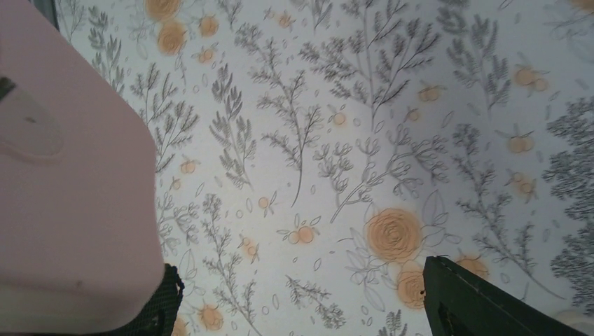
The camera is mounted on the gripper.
Query: whats the distance gripper tips -> the pink case at 81,259
(in inches) Use a full sentence.
Result: The distance from the fingertips to the pink case at 81,259 is 2.4 inches.
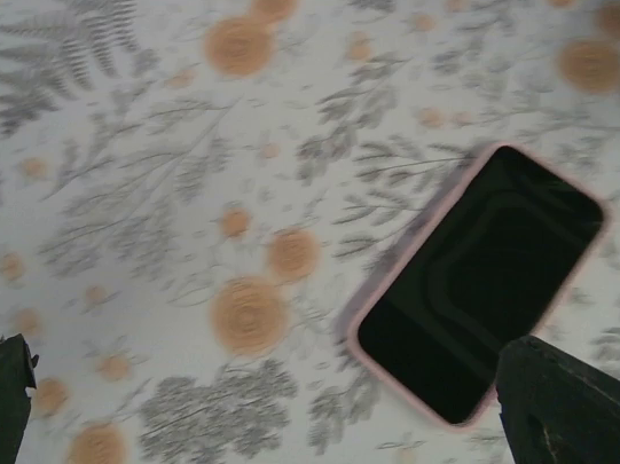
Query: whats the distance gripper tips -> the phone case at 492,148
(in inches) Use a full sentence.
Result: The distance from the fingertips to the phone case at 492,148 is 9.3 inches.
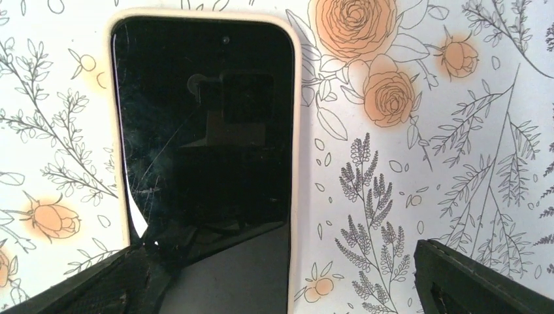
Query: whats the distance gripper tips -> the phone case at 114,116
(in inches) Use a full sentence.
Result: The distance from the fingertips to the phone case at 114,116 is 3.6 inches.
